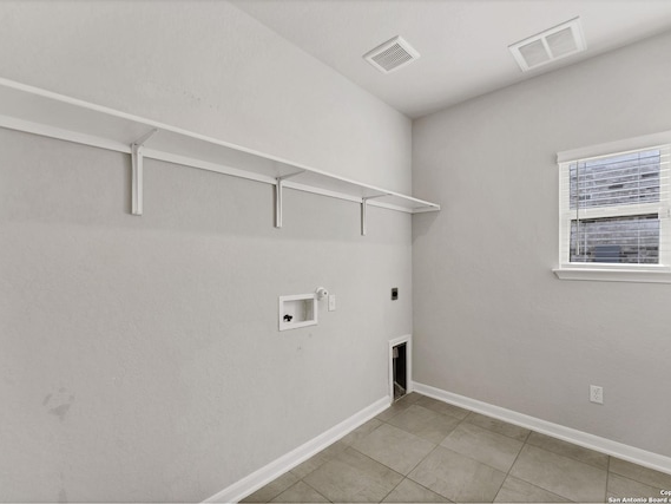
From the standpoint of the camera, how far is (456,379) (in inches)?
123

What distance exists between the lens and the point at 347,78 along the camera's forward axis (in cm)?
267

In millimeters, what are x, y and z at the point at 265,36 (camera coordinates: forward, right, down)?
(2076, -454, -1404)

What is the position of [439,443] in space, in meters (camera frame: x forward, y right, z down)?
(2.47, 0.80, 1.47)

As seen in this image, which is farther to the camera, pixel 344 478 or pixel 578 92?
pixel 578 92

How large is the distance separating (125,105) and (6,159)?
518 millimetres

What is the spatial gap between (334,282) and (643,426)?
2355mm

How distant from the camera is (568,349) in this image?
252 cm

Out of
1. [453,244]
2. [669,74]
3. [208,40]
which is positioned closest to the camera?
[208,40]

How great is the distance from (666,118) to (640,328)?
1.42 metres

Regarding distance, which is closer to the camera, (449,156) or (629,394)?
(629,394)

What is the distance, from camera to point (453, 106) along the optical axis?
3160 millimetres

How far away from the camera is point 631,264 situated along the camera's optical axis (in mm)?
2276

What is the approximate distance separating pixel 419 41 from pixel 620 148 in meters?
1.62

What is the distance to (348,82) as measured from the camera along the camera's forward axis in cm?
269

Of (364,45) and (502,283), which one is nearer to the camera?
(364,45)

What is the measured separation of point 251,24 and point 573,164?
256 centimetres

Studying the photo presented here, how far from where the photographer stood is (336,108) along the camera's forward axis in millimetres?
2584

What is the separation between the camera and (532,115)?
2688 millimetres

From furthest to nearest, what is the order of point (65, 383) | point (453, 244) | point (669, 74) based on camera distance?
point (453, 244)
point (669, 74)
point (65, 383)

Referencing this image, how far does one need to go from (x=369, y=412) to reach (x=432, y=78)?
2.93m

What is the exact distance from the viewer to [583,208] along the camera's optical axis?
8.19 ft

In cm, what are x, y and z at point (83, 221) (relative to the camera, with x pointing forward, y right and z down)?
(137, -109, -13)
